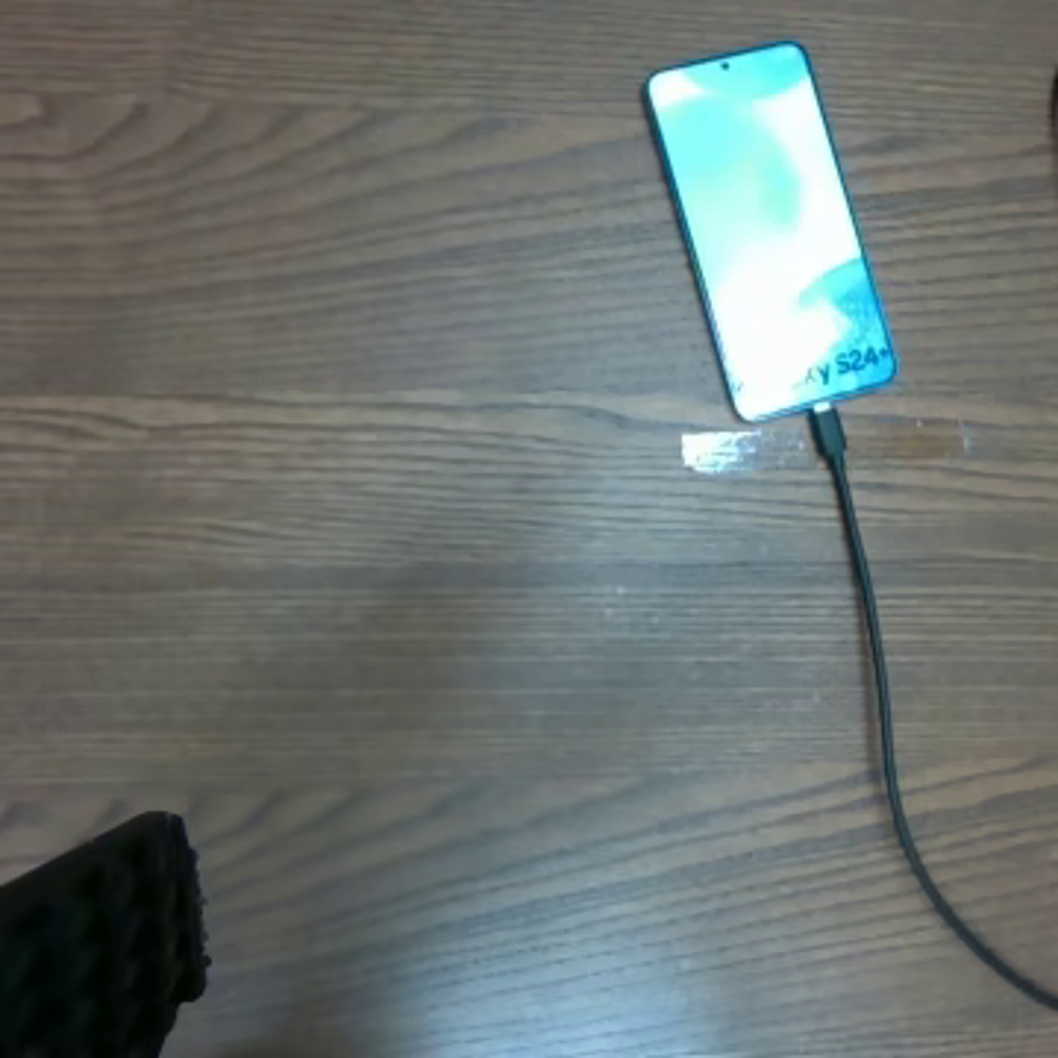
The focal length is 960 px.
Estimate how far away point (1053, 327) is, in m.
0.440
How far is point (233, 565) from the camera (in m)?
0.387
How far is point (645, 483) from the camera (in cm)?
41.1
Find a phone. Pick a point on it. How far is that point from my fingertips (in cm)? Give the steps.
Where the fingertips would meet: at (651, 868), depth ≈ 9.5 cm
Phone: at (753, 171), depth ≈ 41.4 cm
Ahead = object depth − fingertip depth = 41.4 − 9.5 = 31.9 cm
Right of the fingertips ≈ 4.1 cm
Down from the fingertips ≈ -18.9 cm
Straight-line distance = √(ahead² + right² + down²) = √(31.9² + 4.1² + (-18.9)²) = 37.3 cm
